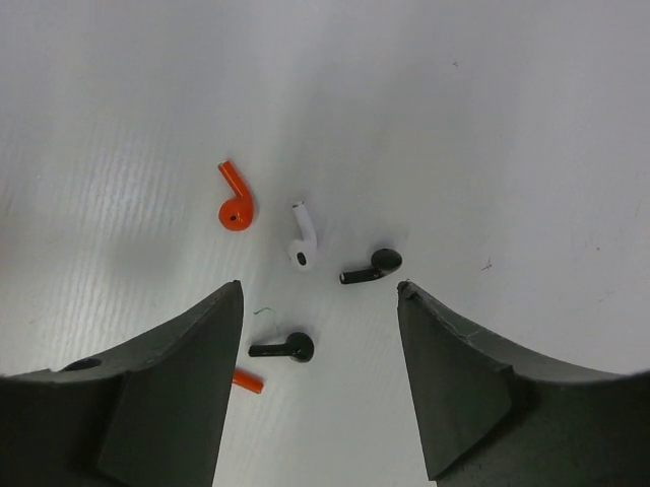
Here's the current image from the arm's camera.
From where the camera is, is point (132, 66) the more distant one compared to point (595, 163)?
no
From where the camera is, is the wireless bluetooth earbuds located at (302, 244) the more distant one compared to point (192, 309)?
yes
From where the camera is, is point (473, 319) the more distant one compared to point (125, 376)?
yes
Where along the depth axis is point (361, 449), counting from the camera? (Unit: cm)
22.6cm
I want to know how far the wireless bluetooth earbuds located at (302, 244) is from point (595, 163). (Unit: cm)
17.1cm
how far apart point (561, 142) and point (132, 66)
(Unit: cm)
21.9cm
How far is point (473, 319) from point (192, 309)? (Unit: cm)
16.7cm
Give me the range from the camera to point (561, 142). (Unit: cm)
21.5cm
